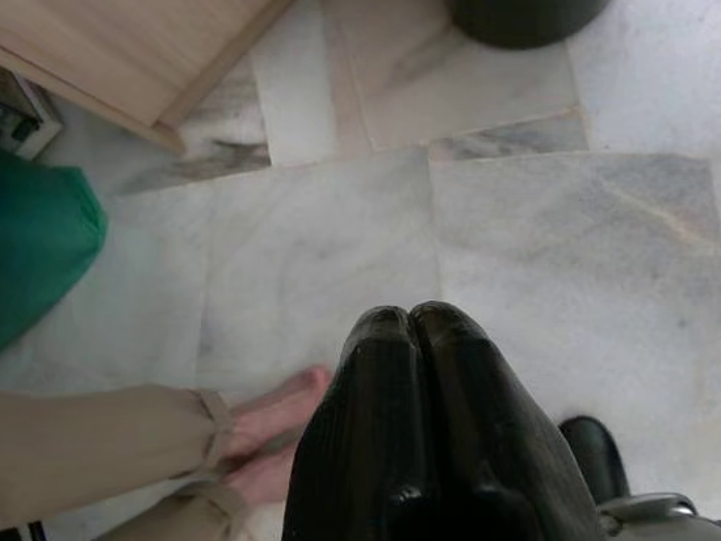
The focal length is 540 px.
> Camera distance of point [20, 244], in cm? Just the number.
80.7
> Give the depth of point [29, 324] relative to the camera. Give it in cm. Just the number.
91.3
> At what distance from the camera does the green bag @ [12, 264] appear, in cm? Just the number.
81.1
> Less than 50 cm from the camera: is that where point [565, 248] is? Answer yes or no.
no
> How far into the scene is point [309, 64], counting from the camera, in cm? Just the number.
81.4
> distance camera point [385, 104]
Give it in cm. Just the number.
76.5
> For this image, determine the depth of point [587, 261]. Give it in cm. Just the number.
64.6
